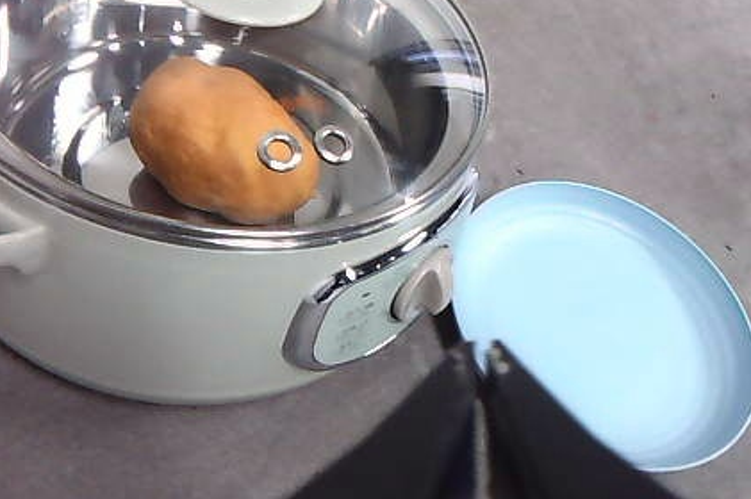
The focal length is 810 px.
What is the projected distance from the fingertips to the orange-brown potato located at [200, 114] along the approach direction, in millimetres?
Approximately 234 mm

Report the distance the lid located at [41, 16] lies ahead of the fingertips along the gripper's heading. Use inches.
Approximately 10.2 in

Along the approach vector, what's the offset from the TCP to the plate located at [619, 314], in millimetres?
Approximately 333 mm

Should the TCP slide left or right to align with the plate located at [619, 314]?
Right

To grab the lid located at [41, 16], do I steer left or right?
Left

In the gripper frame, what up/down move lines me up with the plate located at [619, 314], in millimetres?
Down: 169 mm

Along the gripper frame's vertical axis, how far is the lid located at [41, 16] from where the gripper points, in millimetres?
Up: 23 mm

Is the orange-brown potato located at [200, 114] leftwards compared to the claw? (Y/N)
Y

